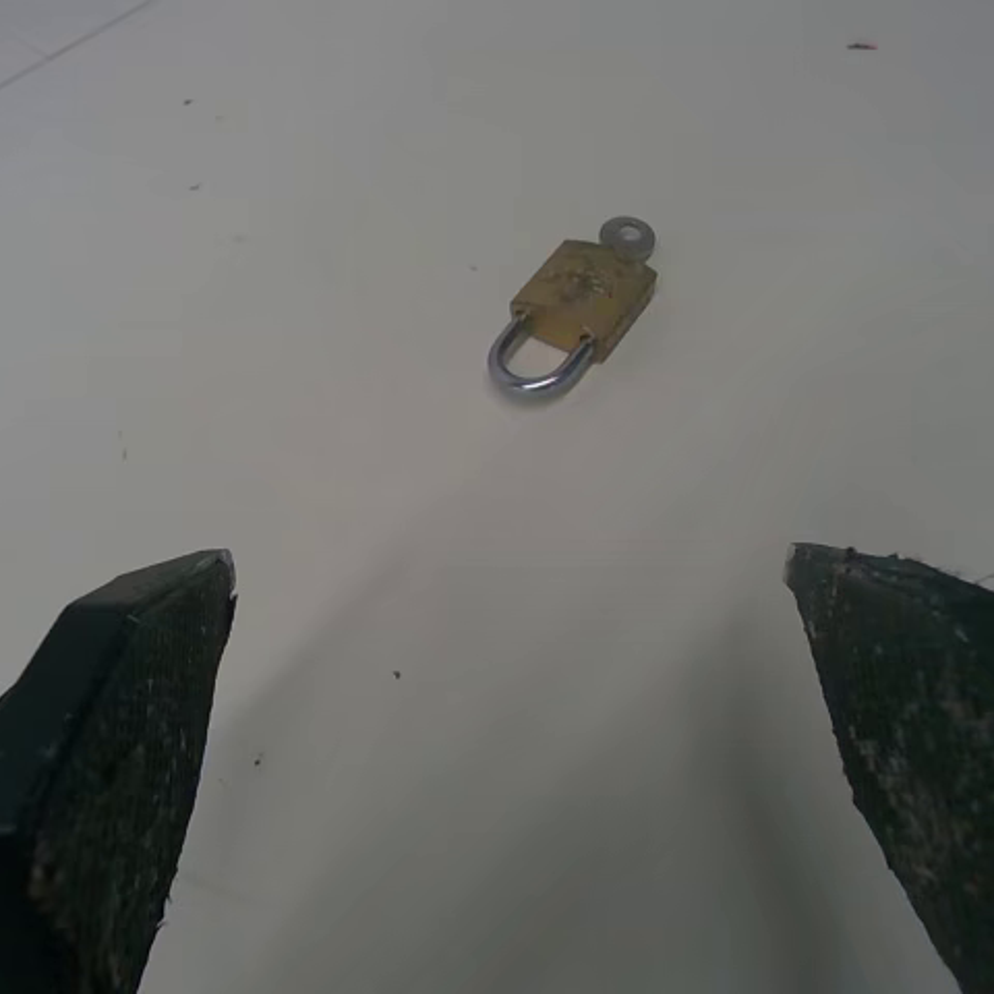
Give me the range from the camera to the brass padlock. Approx. 17.5 cm
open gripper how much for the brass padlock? Approx. 2.4 cm
